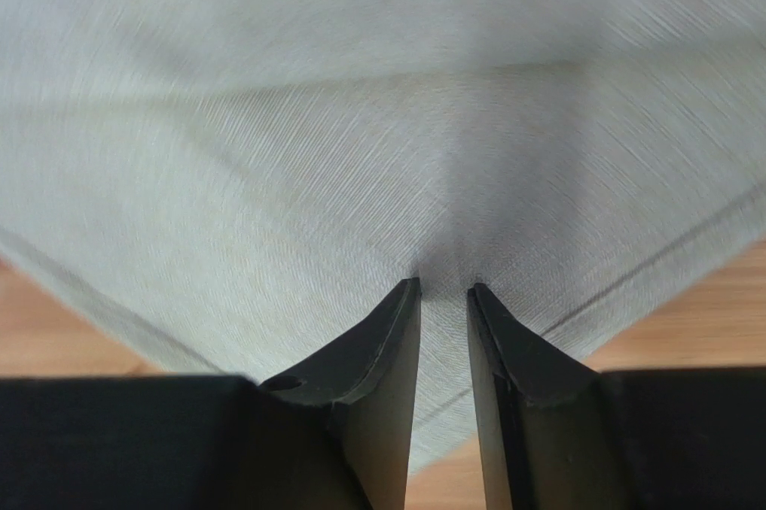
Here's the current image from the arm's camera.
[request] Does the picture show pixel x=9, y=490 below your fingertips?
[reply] yes
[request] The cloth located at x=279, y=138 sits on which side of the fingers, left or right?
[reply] left
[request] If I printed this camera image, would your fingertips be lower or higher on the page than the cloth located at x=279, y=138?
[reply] lower
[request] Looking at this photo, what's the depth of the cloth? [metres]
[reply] 0.139 metres
